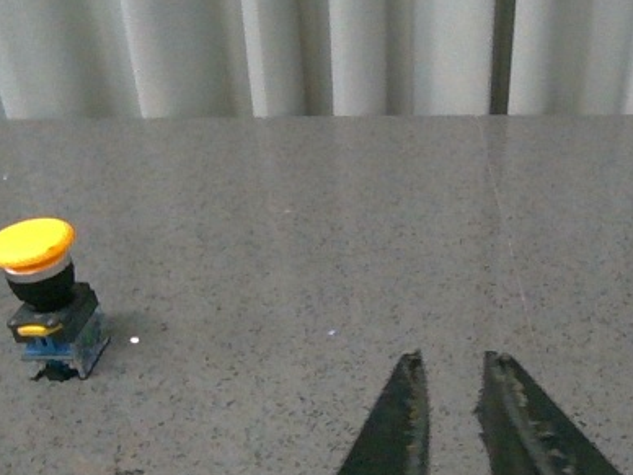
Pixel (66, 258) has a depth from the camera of 32.3 cm.
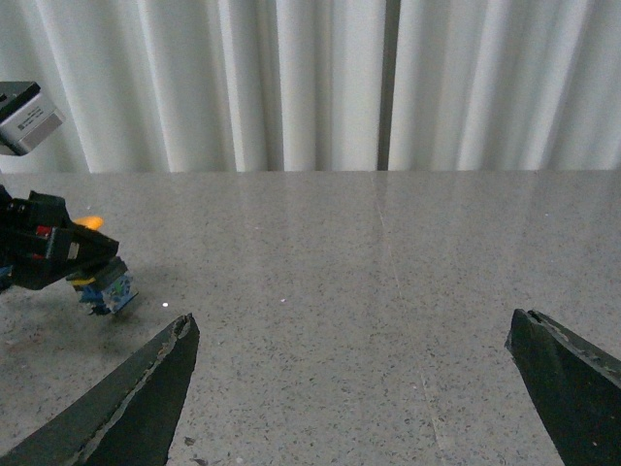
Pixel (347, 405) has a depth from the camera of 26.3 cm.
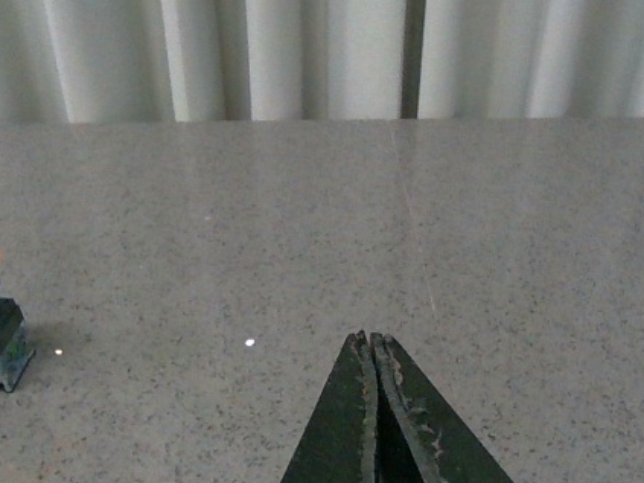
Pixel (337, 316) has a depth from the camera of 37.3 cm.
